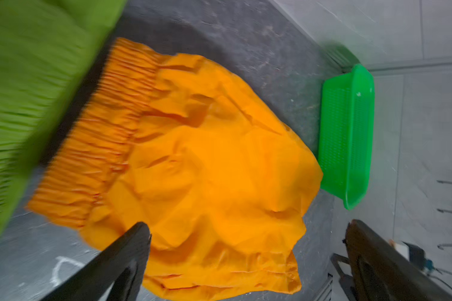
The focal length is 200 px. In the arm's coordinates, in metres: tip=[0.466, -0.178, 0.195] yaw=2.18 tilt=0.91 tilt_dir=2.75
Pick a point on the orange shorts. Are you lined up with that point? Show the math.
Orange shorts: at (178, 155)
Spot straight below the gripper: (134, 176)
Error right in the picture ≈ 0.043 m
Error up in the picture ≈ 0.013 m
Picture right, in the arm's axes = (cos(yaw), sin(yaw)) = (cos(2.18), sin(2.18)) = (-0.572, 0.820)
Picture up, in the arm's axes = (-sin(yaw), cos(yaw)) = (-0.820, -0.572)
Move = error right × picture right + error up × picture up = 0.043 × (-0.572, 0.820) + 0.013 × (-0.820, -0.572) = (-0.035, 0.028) m
New position = tip + move = (0.466, -0.178) + (-0.035, 0.028) = (0.431, -0.150) m
Length of the move = √((-0.035)² + 0.028²) = 0.045 m
Lined up (within 0.02 m)? 0.045 ≥ 0.02, so no
